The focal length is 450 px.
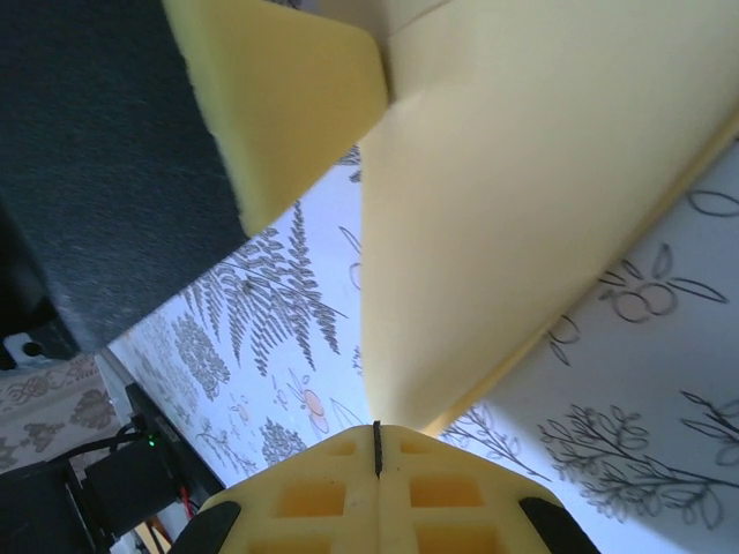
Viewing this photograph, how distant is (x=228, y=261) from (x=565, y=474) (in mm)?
134

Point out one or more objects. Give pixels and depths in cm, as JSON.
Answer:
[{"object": "sheet", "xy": [520, 196], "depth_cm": 7.5}]

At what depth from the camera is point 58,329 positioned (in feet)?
0.23

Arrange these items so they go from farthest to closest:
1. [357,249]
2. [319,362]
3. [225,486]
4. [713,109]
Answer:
[225,486]
[319,362]
[357,249]
[713,109]

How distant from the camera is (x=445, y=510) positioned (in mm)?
60

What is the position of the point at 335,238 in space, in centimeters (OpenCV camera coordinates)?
(-1.0, -1.0, 11.8)

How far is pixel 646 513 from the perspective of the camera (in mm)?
79

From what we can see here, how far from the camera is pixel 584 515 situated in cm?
8.9

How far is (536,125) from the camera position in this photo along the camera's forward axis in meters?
0.07

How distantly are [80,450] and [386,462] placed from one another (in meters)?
0.40

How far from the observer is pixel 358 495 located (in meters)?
0.06

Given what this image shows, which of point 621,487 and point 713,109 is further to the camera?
point 621,487

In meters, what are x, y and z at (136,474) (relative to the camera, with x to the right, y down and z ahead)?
(-0.189, 0.159, 0.358)

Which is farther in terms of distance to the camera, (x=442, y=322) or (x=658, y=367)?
(x=442, y=322)

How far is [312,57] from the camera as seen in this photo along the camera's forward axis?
6.8 cm

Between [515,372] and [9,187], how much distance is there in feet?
0.28

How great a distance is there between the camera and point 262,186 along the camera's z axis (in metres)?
0.07

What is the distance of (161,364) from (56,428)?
413mm
